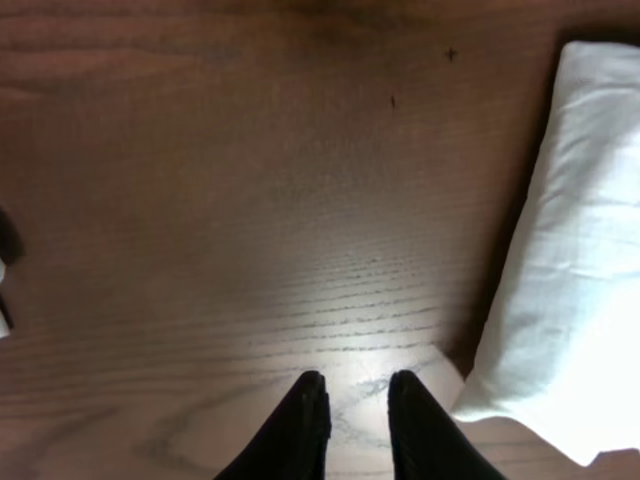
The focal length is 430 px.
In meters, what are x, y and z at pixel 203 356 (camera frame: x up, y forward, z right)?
(-0.069, 0.263, -0.068)

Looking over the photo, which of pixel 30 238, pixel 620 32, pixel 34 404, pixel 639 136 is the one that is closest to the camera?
pixel 639 136

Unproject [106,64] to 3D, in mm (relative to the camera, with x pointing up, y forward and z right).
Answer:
(89, 228, -107)

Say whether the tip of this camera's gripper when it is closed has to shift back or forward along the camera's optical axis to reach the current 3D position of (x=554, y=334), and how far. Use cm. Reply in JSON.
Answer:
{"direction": "forward", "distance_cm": 10.1}

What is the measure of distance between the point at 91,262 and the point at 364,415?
18.3cm

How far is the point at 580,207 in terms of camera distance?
0.196m

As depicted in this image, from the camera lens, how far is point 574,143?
0.640ft

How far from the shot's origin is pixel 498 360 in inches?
8.02

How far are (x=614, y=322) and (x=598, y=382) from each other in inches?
1.21

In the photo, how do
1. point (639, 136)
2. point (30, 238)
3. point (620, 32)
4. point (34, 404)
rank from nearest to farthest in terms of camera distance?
1. point (639, 136)
2. point (620, 32)
3. point (30, 238)
4. point (34, 404)

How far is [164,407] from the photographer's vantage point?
27.2 centimetres

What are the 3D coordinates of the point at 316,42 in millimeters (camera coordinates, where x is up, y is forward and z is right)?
(100, 220, -1)

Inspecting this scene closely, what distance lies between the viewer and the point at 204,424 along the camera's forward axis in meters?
0.273

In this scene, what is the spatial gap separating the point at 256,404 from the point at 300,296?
0.248 ft

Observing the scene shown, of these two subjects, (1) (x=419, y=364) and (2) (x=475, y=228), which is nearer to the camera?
(2) (x=475, y=228)

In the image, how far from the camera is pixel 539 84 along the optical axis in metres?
0.218

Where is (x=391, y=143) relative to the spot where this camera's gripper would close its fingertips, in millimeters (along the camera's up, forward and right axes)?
(85, 134, 31)

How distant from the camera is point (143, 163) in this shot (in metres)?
0.238

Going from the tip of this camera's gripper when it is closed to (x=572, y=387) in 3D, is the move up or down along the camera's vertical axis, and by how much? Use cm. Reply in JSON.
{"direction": "down", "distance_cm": 3.7}

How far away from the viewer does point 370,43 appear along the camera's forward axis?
0.218 meters

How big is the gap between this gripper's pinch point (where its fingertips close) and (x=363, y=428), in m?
0.195

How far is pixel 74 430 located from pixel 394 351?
202mm

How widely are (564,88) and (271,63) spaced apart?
0.145 m

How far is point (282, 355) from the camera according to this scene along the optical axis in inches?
10.24

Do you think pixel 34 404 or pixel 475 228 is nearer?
pixel 475 228

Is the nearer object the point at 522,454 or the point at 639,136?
the point at 639,136

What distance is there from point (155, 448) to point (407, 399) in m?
0.252
